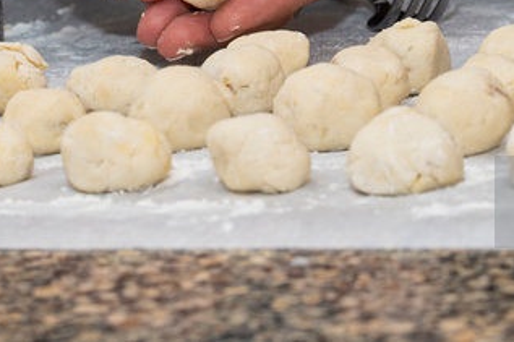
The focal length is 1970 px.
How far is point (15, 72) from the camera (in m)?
0.81
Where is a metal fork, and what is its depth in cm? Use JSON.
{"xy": [417, 2], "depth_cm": 91.7}
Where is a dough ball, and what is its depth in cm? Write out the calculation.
Position in the image: (402, 154)
Edges: (349, 158), (461, 153)
Size in the image = √((461 - 349)² + (158 - 153)²) = 112 px
True size ≈ 4.0 cm
Depth = focal length · true size / size in the image = 1970 · 4.0 / 112 = 70.4 cm
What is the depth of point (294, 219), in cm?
68.0
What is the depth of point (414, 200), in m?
0.69
